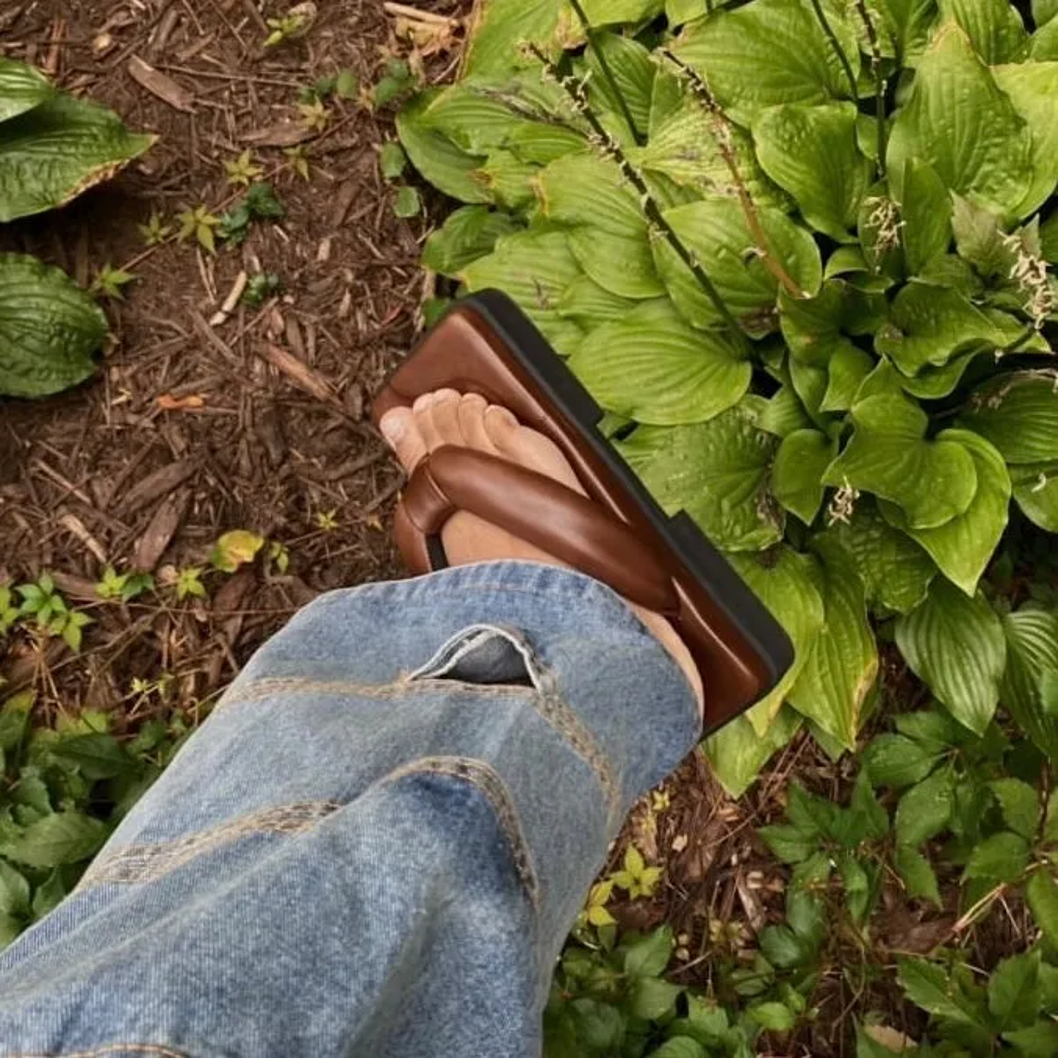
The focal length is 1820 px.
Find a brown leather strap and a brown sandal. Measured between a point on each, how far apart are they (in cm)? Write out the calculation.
Brown leather strap: pixel (532, 521), depth ≈ 91.3 cm
Brown sandal: pixel (573, 517), depth ≈ 90.6 cm
Difference across the image ≈ 2.0 cm
Depth difference = 91.3 - 90.6 = 0.7 cm
Total distance = √(difference across the image² + depth difference²) = √(2.0² + 0.7²) = 2.1 cm
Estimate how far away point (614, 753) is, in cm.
82.2
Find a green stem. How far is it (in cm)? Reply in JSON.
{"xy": [642, 191], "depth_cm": 101.0}
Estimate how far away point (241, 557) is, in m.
1.20
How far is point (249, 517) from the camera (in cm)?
122.4
